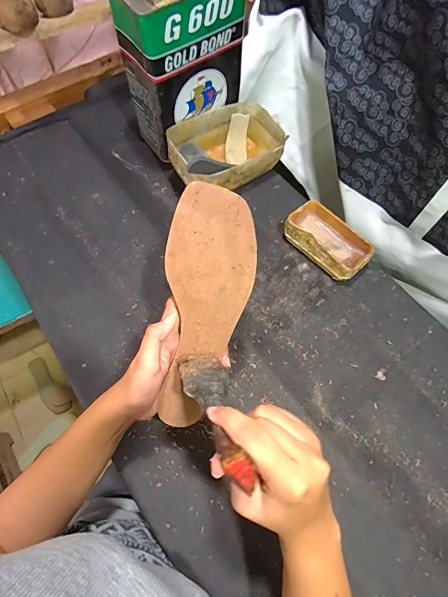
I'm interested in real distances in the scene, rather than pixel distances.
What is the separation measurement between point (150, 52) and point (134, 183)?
0.700 feet

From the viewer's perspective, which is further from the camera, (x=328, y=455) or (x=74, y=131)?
(x=74, y=131)

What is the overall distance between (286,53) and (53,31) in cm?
42.5

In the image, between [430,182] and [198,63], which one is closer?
[198,63]

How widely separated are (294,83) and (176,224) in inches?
22.93

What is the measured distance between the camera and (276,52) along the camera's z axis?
2.253 ft

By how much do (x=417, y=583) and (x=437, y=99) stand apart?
595mm

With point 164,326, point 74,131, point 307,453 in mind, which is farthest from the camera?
point 74,131

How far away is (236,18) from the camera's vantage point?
0.489 meters

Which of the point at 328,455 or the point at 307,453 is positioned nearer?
the point at 307,453

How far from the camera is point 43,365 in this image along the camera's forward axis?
1.277 meters

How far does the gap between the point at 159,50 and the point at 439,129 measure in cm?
40.2

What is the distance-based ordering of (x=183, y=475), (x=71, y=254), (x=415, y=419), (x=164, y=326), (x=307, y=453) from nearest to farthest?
(x=307, y=453)
(x=164, y=326)
(x=183, y=475)
(x=415, y=419)
(x=71, y=254)

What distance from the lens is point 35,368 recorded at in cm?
126.9

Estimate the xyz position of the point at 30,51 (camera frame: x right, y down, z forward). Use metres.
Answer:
(-0.488, -0.621, 0.868)

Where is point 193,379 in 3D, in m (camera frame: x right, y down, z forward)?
(-0.026, 0.070, 0.299)

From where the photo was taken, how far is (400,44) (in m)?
0.523

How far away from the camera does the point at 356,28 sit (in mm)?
563

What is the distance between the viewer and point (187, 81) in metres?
0.519

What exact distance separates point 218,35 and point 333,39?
0.207 m

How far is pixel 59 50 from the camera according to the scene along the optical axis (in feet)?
2.988

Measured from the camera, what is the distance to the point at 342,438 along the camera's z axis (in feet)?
1.492

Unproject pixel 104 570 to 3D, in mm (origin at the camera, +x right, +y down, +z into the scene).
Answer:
(-83, 189, 238)
